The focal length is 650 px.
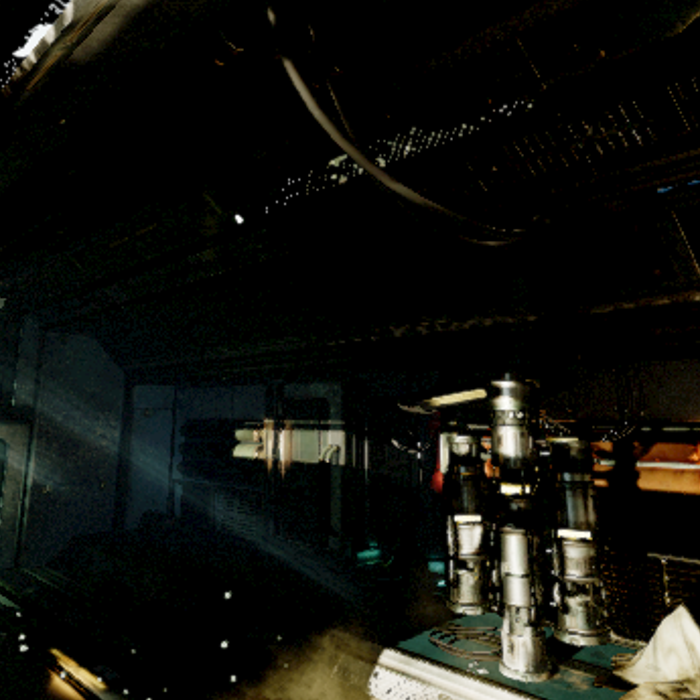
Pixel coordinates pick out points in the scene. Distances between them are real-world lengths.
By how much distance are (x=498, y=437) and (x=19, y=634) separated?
20.2 ft

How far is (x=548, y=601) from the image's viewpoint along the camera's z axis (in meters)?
5.97

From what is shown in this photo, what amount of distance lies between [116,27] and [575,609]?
5282mm

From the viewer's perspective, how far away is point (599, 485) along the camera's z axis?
274 inches

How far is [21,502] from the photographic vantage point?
11630 millimetres

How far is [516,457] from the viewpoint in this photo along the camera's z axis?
19.2 ft

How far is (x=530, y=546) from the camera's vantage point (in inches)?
226

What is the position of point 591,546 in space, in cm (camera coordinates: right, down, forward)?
(192, 151, 544)

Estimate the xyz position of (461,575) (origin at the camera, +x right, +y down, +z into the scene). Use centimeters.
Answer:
(100, 197, 620)

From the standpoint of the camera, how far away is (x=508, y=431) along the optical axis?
5.90 metres

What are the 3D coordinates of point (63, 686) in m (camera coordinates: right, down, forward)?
(-2.75, 3.15, 6.68)

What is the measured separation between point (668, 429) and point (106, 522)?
10.1m

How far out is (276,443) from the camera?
11.0 meters

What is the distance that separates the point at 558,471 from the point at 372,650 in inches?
99.9

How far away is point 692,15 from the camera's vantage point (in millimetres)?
3110

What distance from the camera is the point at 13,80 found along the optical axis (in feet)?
12.7
